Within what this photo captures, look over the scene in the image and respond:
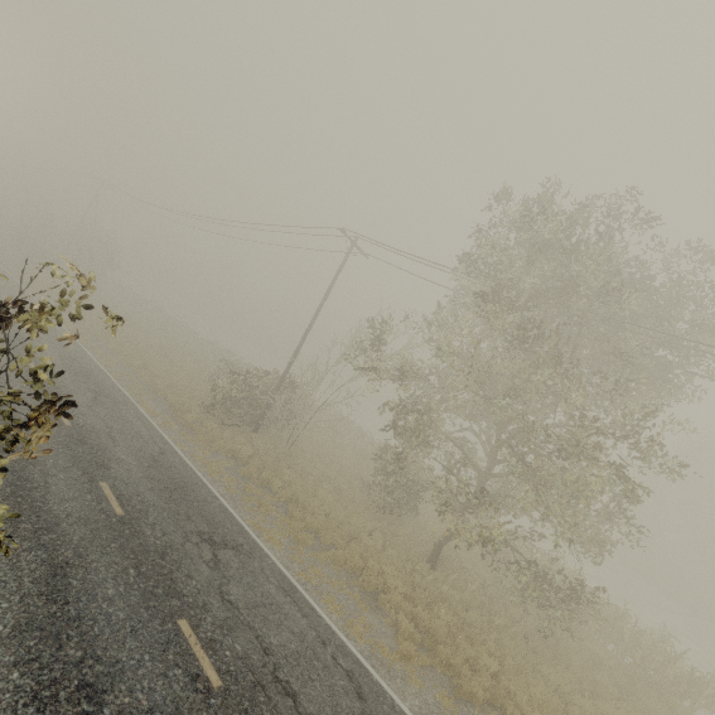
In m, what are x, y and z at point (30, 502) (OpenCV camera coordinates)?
(-7.29, 3.27, 8.68)

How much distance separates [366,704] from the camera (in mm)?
7694

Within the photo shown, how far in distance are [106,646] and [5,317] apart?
563cm

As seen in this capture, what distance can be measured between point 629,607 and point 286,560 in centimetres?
2600

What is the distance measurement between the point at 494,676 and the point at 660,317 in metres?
11.7

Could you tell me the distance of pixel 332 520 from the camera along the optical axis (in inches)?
616

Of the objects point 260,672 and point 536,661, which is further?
point 536,661

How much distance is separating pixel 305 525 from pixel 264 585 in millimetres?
4664

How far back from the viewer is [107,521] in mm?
9217

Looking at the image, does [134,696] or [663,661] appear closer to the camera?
[134,696]

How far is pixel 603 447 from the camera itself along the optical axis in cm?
1122

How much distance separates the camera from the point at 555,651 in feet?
45.1

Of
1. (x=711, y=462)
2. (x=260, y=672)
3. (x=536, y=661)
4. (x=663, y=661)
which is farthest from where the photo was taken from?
(x=711, y=462)

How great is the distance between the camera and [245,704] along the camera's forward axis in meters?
6.44

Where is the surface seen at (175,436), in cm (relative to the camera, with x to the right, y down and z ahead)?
(-768, 343, 1671)

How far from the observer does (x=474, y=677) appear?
980 cm

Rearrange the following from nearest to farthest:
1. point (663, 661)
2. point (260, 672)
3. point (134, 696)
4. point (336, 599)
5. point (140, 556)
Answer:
point (134, 696) < point (260, 672) < point (140, 556) < point (336, 599) < point (663, 661)

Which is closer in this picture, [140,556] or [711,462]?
[140,556]

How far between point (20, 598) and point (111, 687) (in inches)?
89.7

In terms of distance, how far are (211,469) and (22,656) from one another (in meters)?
9.36
